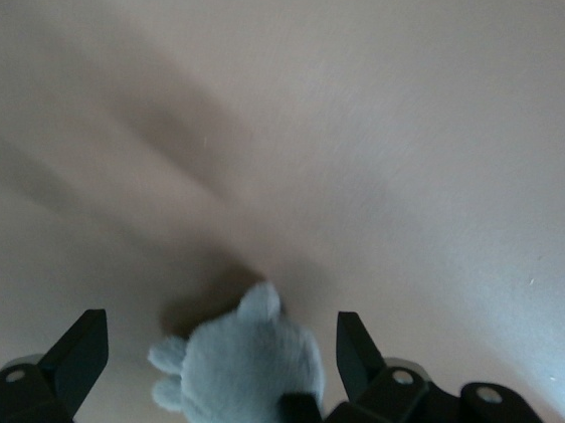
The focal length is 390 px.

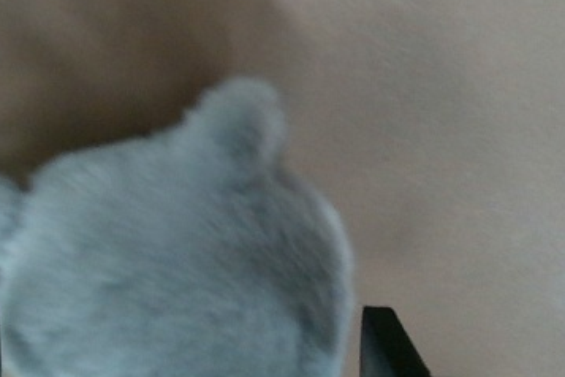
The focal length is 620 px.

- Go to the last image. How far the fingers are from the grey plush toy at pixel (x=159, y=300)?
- About 3.7 cm.
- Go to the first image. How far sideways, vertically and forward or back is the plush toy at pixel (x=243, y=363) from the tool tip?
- 0.9 cm right; 3.1 cm down; 3.2 cm forward.
